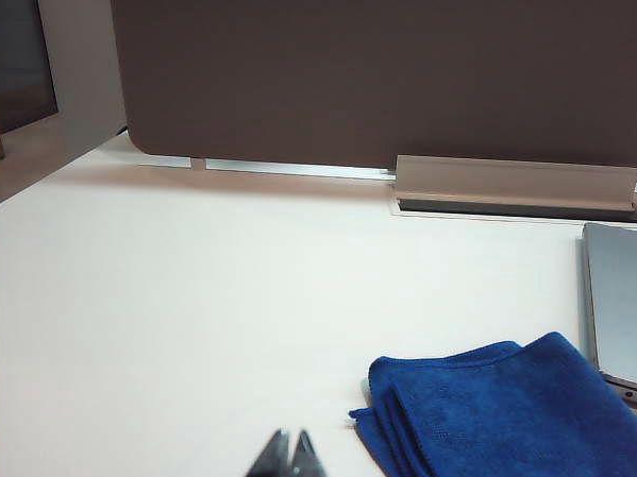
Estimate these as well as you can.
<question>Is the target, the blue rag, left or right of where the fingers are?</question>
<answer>Right.</answer>
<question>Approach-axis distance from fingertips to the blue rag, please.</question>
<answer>About 6.0 in.</answer>
